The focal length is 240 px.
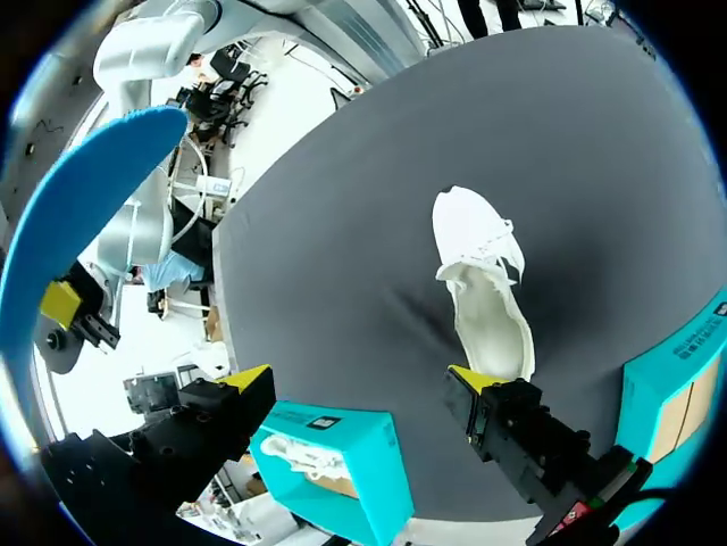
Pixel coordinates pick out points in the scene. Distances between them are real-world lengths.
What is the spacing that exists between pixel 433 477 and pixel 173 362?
2.88 meters

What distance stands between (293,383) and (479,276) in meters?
0.50

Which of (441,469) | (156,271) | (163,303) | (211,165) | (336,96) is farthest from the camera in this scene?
(211,165)

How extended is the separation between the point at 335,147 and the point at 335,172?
6.6 cm

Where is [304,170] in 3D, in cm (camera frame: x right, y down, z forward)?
(-13.5, -26.0, 52.3)

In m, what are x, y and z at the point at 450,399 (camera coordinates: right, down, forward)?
(0.041, 0.056, 0.096)

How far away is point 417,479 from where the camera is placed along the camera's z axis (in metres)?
0.35

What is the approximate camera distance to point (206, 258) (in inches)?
56.16

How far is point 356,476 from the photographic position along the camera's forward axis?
268mm

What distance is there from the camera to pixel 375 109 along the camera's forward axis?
0.41 meters

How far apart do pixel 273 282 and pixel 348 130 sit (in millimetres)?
407

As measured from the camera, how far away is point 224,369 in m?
2.01

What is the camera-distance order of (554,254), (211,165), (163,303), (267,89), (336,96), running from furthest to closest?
(211,165) > (267,89) > (163,303) > (336,96) > (554,254)

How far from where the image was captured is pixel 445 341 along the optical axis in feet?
1.11

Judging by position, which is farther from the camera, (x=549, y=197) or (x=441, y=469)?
(x=441, y=469)

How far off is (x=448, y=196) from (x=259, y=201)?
0.55 m

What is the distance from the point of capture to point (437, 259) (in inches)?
13.77

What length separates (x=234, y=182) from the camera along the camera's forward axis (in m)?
2.41

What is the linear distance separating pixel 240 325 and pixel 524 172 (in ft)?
2.69

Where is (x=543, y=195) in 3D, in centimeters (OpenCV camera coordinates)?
(25.8, -11.9, 25.3)

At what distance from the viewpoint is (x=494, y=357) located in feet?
0.77

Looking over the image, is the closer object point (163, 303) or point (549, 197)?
point (549, 197)

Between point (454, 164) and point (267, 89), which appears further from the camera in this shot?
point (267, 89)
